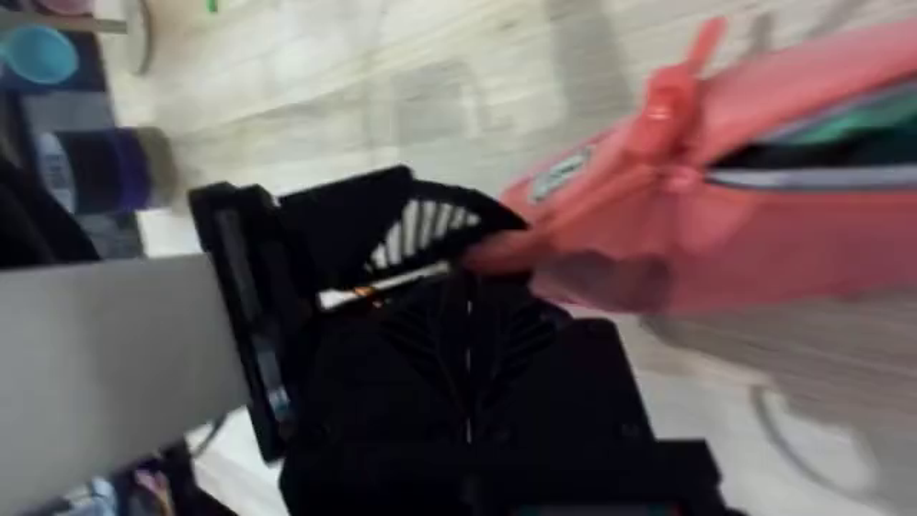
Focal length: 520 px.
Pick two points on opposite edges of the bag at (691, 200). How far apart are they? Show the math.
Real size ~ 10.2 cm
Edge pixels: (691, 50), (691, 310)
Size in pixels = 310 - 50 = 260 px
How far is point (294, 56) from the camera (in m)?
0.420
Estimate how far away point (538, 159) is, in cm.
29.6
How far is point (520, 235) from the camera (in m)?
0.213
